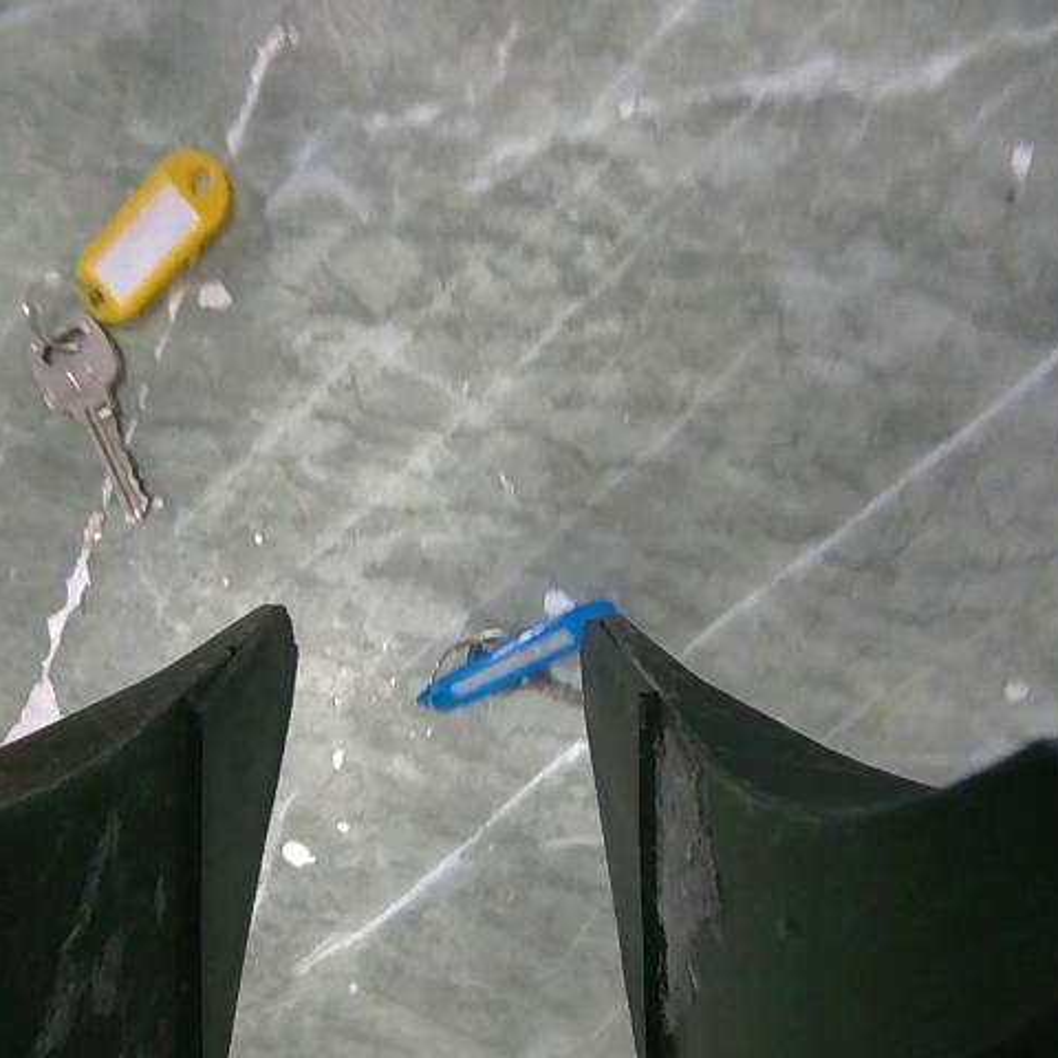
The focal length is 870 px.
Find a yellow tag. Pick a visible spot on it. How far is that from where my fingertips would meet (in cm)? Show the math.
Where the fingertips would meet: at (452, 621), depth: about 14.9 cm
Yellow tag: at (157, 232), depth: about 20.9 cm
Forward = object depth - fingertip depth = 20.9 - 14.9 = 6.0 cm
Right of the fingertips: about -7.3 cm
Down from the fingertips: about -8.7 cm
Total distance = sqrt(forward^2 + right^2 + down^2) = sqrt(6.0^2 + (-7.3)^2 + (-8.7)^2) = 12.8 cm
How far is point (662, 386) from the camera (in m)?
0.190
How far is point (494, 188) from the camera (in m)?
0.194
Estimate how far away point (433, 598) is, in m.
0.207
